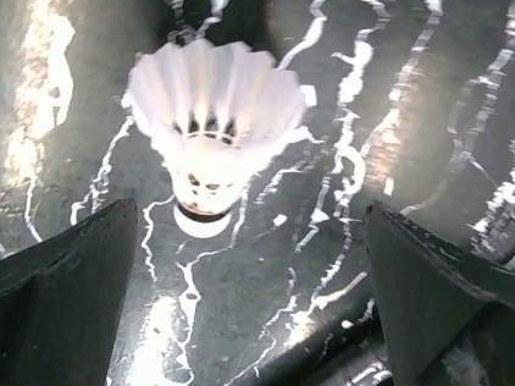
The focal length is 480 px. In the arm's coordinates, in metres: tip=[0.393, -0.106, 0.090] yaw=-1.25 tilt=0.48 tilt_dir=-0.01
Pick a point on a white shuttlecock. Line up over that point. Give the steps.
White shuttlecock: pixel (220, 111)
Where the gripper would land: (232, 151)
Error right in the picture: about -0.004 m
Error up in the picture: about 0.014 m
Picture right, in the arm's axes = (cos(yaw), sin(yaw)) = (cos(-1.25), sin(-1.25)) = (0.315, -0.949)
Picture up, in the arm's axes = (-sin(yaw), cos(yaw)) = (0.949, 0.315)
Move = error right * picture right + error up * picture up = -0.004 * (0.315, -0.949) + 0.014 * (0.949, 0.315) = (0.012, 0.008) m
Target = tip + move = (0.393, -0.106) + (0.012, 0.008) = (0.405, -0.098) m
Length of the move = sqrt(0.012^2 + 0.008^2) = 0.014 m
Already lined up (within 0.02 m)? 0.014 < 0.02, so yes
